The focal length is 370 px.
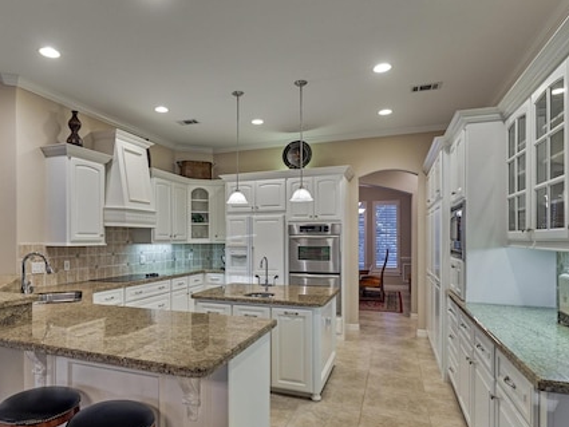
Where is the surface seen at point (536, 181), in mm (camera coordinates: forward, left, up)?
(2526, -1502, 183)

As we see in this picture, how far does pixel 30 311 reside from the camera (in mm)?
1931

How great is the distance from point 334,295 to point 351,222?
7.53ft

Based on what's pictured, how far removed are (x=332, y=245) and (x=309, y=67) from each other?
2468 mm

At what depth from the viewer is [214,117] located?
190 inches

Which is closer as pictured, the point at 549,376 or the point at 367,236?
the point at 549,376

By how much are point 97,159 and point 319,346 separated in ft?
9.99

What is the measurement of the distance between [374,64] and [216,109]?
1.88 m

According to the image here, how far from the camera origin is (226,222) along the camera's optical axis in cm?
558

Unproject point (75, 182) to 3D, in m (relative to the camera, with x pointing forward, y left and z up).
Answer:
(3.67, 2.18, 0.32)

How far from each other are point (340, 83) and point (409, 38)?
2.99ft

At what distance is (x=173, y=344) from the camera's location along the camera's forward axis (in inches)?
61.6

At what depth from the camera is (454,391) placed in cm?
341

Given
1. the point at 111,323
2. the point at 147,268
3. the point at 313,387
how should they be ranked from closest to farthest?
the point at 111,323 < the point at 313,387 < the point at 147,268

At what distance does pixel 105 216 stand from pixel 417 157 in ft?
13.9

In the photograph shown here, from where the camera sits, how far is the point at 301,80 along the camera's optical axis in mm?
3815

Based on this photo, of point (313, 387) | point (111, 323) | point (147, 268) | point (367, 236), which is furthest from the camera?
point (367, 236)

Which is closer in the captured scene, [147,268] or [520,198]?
[520,198]

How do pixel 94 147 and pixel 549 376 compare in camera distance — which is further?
pixel 94 147

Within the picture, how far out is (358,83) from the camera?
3.95 metres

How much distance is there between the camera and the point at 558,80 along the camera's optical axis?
7.27 ft

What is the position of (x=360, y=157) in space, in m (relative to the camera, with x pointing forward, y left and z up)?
(5.79, -1.07, 0.81)

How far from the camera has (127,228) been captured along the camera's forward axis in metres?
4.90
